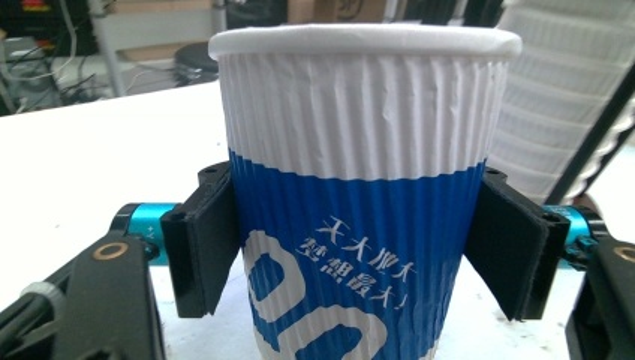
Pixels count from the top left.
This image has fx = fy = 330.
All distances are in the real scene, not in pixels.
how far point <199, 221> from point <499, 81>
6.8 centimeters.

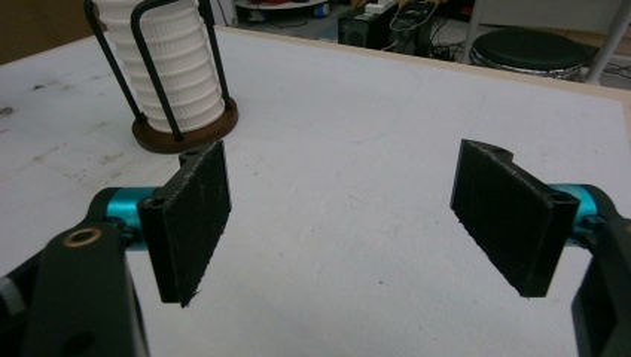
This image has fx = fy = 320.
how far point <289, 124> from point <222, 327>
20.9 centimeters.

